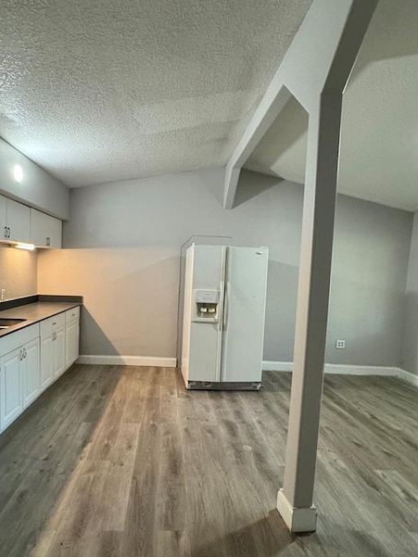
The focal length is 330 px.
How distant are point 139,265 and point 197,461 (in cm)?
291

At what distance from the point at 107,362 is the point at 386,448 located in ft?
11.3

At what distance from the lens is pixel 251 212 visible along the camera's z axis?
4.88 metres

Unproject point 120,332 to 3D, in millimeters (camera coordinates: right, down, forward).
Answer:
(-1300, 793, 4669)

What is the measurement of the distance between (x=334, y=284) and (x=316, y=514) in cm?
354

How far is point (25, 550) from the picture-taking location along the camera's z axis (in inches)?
59.1

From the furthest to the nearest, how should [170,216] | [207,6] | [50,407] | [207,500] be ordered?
[170,216], [50,407], [207,500], [207,6]

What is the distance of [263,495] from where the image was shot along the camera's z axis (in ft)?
6.96

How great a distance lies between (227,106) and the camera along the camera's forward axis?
2.80 metres

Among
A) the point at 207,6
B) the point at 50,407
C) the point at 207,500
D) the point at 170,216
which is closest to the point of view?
the point at 207,6

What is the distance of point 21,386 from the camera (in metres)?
2.74

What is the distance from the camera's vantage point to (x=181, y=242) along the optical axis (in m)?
4.78

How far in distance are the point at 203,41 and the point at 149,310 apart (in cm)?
343

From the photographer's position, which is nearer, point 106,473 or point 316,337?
point 316,337

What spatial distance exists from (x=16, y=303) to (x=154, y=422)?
2256mm

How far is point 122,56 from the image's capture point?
1.92 meters

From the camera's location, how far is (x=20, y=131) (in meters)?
2.63

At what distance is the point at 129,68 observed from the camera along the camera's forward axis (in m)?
2.03

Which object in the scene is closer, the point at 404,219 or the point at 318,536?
the point at 318,536

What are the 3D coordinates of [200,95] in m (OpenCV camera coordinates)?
(-0.08, -1.36, 2.54)

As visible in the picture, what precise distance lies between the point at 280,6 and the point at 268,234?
3.26 metres

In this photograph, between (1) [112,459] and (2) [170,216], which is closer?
(1) [112,459]

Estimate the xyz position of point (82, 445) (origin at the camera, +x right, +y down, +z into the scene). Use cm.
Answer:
(-102, 134, 249)
